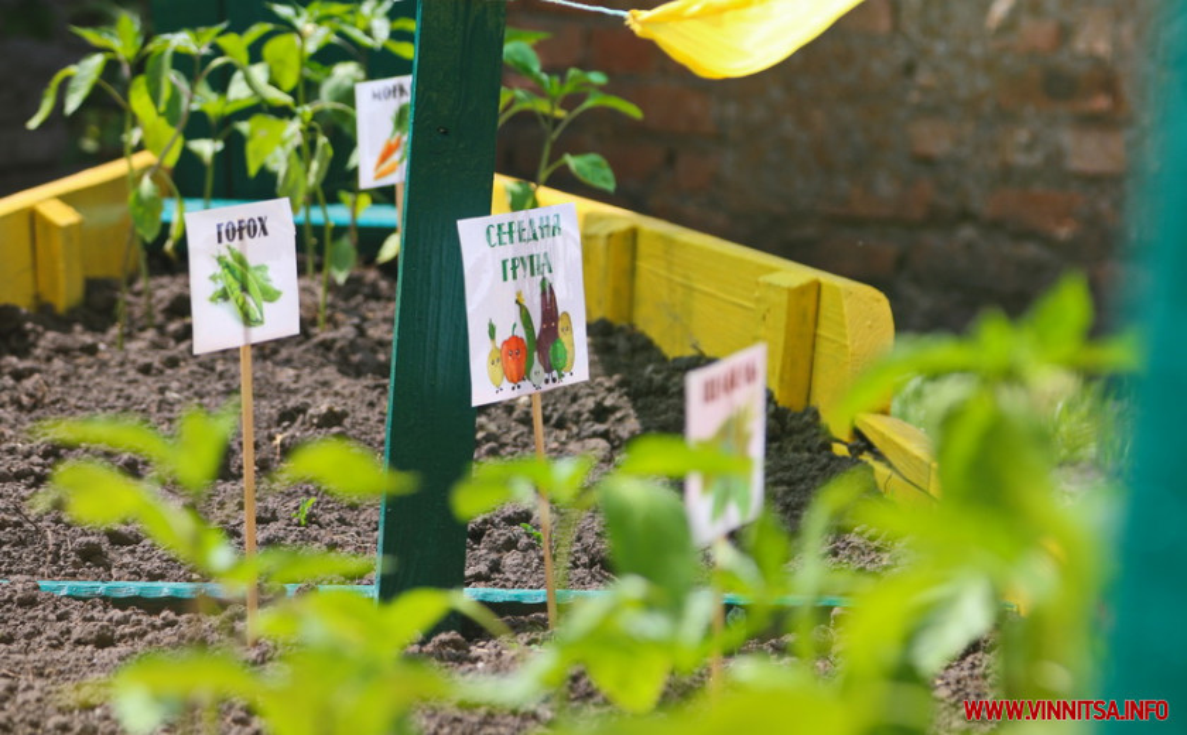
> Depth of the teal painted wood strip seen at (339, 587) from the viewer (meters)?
The teal painted wood strip seen at (339, 587) is at a depth of 1.38 metres.
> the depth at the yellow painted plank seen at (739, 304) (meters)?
The z-distance from the camera to the yellow painted plank seen at (739, 304) is 1.76 metres.
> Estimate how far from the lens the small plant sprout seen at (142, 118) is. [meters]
The depth of the small plant sprout seen at (142, 118) is 1.89 metres.
